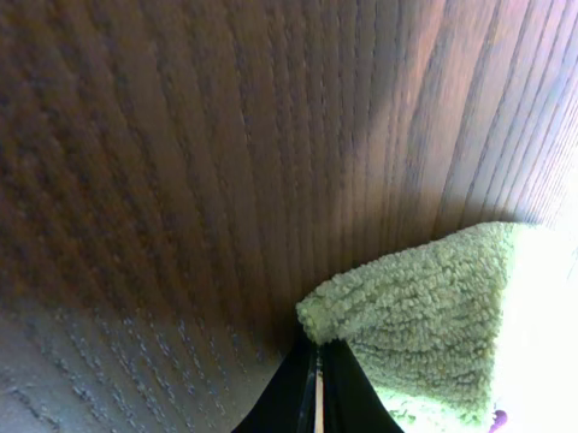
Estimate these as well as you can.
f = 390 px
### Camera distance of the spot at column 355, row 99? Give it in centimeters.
6.5

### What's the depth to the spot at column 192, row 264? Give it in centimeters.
6.1

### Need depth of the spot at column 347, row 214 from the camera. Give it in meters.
0.080

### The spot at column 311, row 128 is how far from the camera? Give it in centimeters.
6.2

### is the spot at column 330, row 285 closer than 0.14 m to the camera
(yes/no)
yes

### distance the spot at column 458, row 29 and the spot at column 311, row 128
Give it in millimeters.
37

